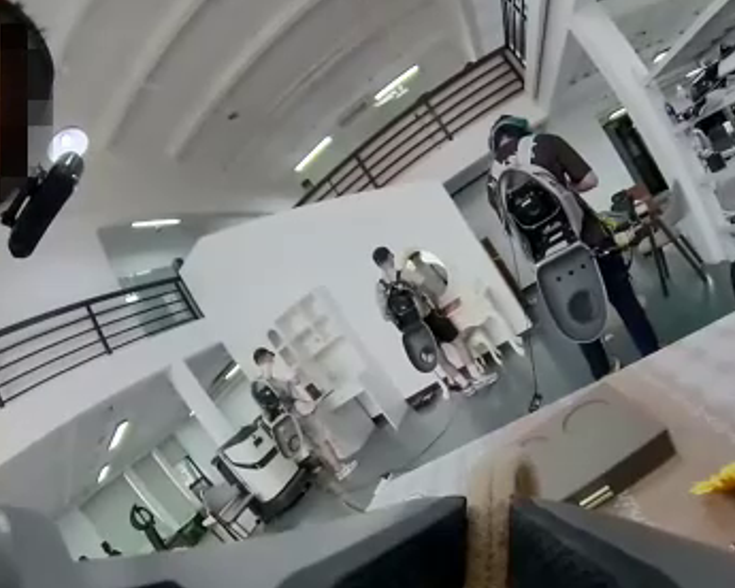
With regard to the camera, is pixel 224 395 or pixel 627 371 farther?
pixel 224 395

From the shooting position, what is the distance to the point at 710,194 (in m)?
1.47

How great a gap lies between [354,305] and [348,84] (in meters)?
5.08

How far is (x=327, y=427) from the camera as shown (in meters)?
3.73

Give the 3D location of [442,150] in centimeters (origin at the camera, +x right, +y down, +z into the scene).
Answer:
(96.6, -211.0, 452.8)

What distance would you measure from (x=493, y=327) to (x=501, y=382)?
677mm

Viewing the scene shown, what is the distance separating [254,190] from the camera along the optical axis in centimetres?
743.9

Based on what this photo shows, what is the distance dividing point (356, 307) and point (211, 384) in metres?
5.13

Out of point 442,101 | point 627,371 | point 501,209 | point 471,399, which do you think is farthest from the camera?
point 442,101

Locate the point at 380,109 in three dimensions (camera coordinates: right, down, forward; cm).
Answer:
(7.4, -410.5, 708.1)

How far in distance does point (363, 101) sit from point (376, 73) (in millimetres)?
727

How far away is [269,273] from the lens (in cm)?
423.4

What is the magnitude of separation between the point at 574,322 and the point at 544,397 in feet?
3.00

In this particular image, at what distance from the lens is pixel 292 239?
159.04 inches

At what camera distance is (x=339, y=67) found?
5915 millimetres

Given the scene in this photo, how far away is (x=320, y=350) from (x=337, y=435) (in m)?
1.03

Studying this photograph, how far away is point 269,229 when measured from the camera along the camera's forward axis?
13.637 ft

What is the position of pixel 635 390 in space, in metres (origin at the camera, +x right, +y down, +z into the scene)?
(0.426, 0.154, 0.384)

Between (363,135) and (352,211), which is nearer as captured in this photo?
(352,211)

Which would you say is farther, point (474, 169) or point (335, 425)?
point (474, 169)

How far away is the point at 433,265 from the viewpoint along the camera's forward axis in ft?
11.06

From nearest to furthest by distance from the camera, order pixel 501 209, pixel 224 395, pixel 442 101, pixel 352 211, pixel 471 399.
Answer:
1. pixel 501 209
2. pixel 471 399
3. pixel 352 211
4. pixel 442 101
5. pixel 224 395

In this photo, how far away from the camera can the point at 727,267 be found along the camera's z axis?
4.579 ft
